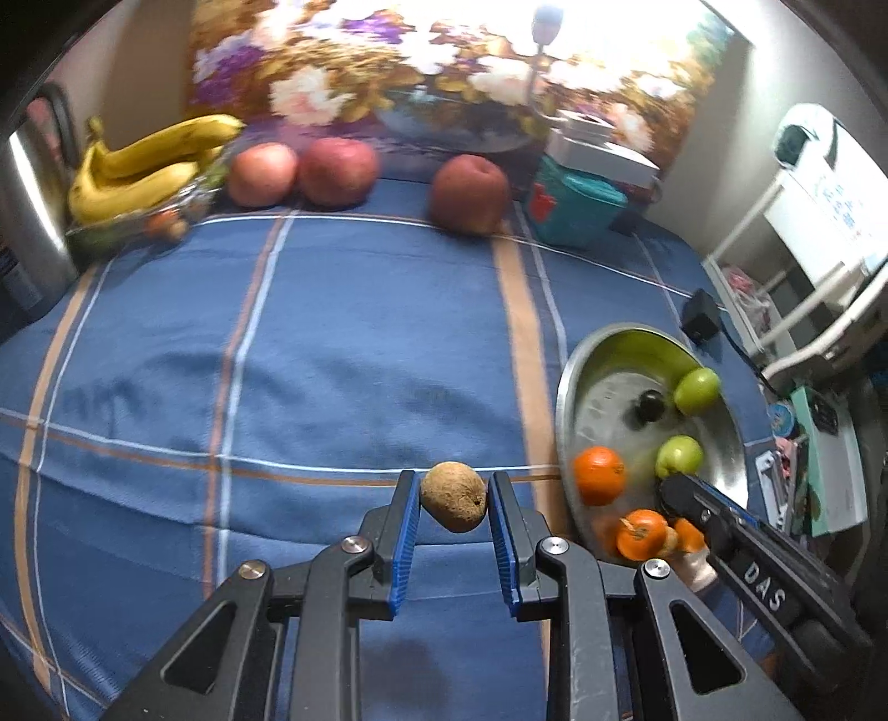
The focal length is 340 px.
What distance is the kiwi at column 451, row 489 from the camera at?
[A] 66 mm
[B] 114 mm
Answer: B
I'm wondering how far the blue cloth at column 220, row 399 is from the kiwi at column 451, row 489.
[A] 312 mm
[B] 584 mm
[C] 167 mm
Answer: C
How wide do my fingers need to spread to hold the kiwi at column 451, row 489?
[A] 55 mm
[B] 12 mm
[C] 26 mm
[D] 119 mm
Answer: C
What's the depth to the metal bowl?
[A] 419 mm
[B] 273 mm
[C] 178 mm
[D] 116 mm
Answer: B
